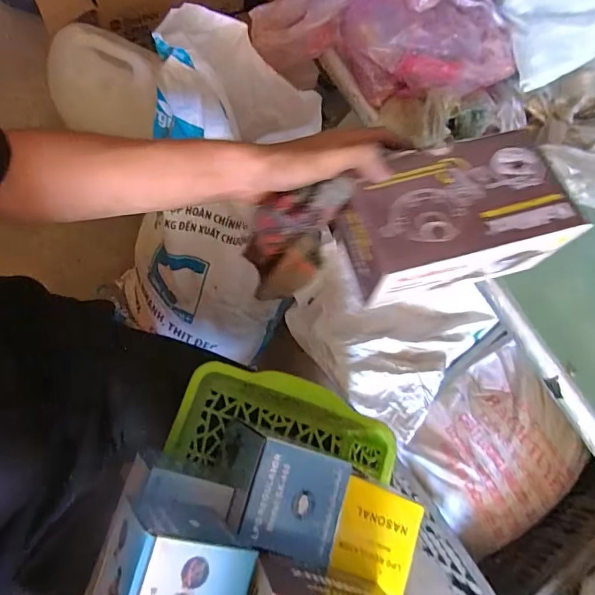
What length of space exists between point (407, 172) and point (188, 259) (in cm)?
43.0

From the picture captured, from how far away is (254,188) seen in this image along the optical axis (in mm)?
388

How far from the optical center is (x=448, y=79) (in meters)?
0.51

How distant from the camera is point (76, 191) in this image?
0.37 m

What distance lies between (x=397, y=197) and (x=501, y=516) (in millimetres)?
787

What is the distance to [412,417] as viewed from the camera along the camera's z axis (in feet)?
2.48

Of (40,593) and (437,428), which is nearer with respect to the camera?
(40,593)

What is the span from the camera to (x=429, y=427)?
3.019 feet

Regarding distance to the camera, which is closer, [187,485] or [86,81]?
[187,485]

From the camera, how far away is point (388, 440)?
45.5cm

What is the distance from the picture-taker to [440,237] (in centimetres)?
35.2

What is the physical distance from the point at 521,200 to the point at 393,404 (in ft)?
1.57

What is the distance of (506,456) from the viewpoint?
0.91 meters

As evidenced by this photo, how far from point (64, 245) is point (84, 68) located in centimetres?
47.3

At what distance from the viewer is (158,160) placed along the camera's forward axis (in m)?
0.37

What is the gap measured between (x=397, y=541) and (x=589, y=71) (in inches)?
21.85

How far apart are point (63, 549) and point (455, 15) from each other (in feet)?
2.31

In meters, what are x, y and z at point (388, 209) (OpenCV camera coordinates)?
(0.072, -0.073, 0.359)

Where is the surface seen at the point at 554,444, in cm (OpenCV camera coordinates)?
(50.4, 29.0, 93.8)

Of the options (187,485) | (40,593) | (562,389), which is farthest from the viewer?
(562,389)

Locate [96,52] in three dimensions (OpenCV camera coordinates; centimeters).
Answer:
(-37.4, -45.7, 73.2)

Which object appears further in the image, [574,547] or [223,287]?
[574,547]

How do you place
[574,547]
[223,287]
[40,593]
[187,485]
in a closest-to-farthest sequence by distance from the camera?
[187,485]
[40,593]
[223,287]
[574,547]
